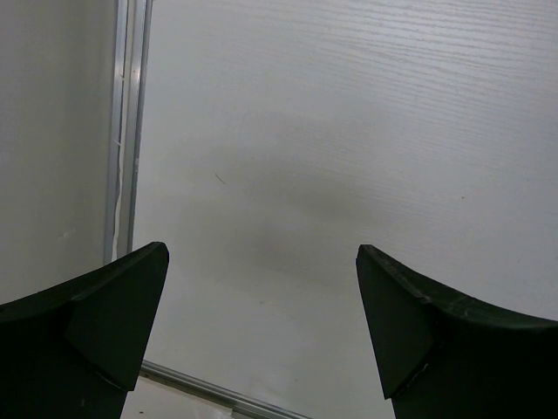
Depth order question: does the surface at (265, 355) come after the surface at (119, 347) going away from the camera? (Y/N)
Answer:
Y
Measure how far the surface at (144, 278) and the surface at (273, 66) are from each other. (Unit: cm)
Answer:
22.9cm
Next: the surface at (336, 386) or the surface at (144, 278), which is closer to the camera?
Answer:
the surface at (144, 278)
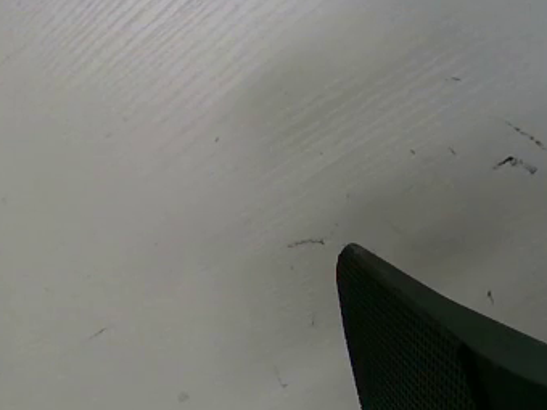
Depth order question: does the surface at (485, 68) come after the surface at (440, 323) going away from the camera? (Y/N)
Answer:
Y
Measure how far the surface at (71, 55) and the surface at (287, 238) are from each other. (Unit: cm)
Answer:
12.4cm
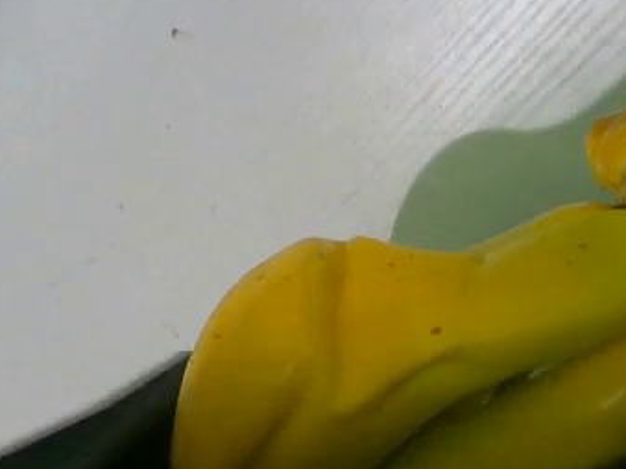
Depth order question: does the surface at (403, 436) come after the surface at (512, 48) going away from the camera? (Y/N)
Answer:
N
Measure how far the surface at (460, 305) and the surface at (61, 17) are from each other. (Unit: cm)
Answer:
31.8cm
